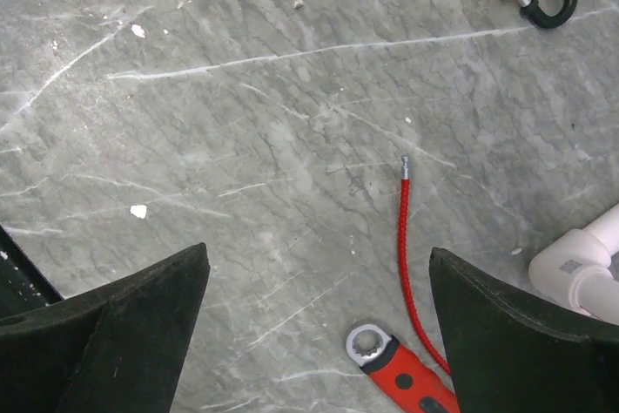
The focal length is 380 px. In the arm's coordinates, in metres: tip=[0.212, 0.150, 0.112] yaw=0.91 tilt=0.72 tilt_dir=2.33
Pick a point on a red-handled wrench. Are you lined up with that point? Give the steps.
Red-handled wrench: pixel (400, 374)
Spot straight below the gripper: (303, 210)
Offset right in the picture ~ 0.066 m
Offset up in the picture ~ -0.118 m
Picture right, in the arm's axes = (cos(yaw), sin(yaw)) = (cos(0.91), sin(0.91)) = (0.614, 0.790)
Picture up, in the arm's axes = (-sin(yaw), cos(yaw)) = (-0.790, 0.614)
Move = offset right * picture right + offset up * picture up = 0.066 * (0.614, 0.790) + (-0.118) * (-0.790, 0.614) = (0.134, -0.020) m
Target = tip + move = (0.212, 0.150) + (0.134, -0.020) = (0.346, 0.130) m
Distance to move = sqrt(0.134**2 + (-0.020)**2) = 0.135 m
Lined up (within 0.02 m)? 0.135 >= 0.02, so no
